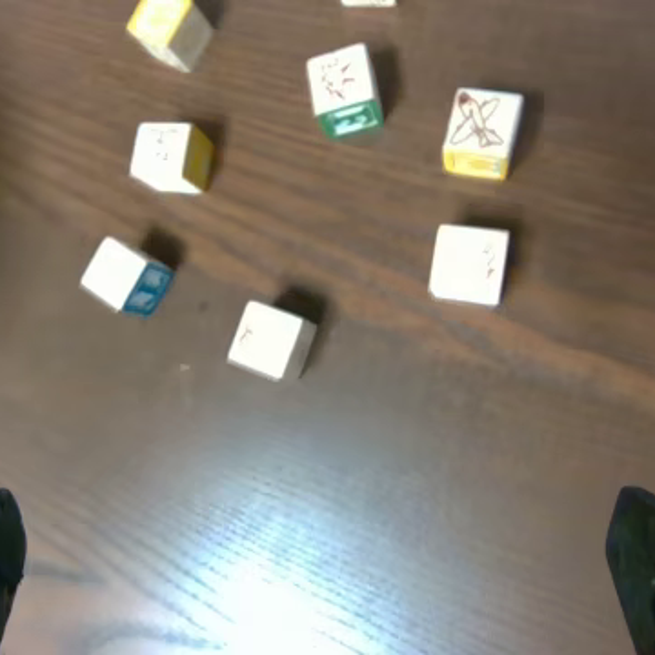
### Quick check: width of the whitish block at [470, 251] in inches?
About 1.2 inches, judging by the image.

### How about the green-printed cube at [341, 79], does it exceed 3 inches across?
No

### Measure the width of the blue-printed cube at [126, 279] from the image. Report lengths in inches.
roughly 1.6 inches

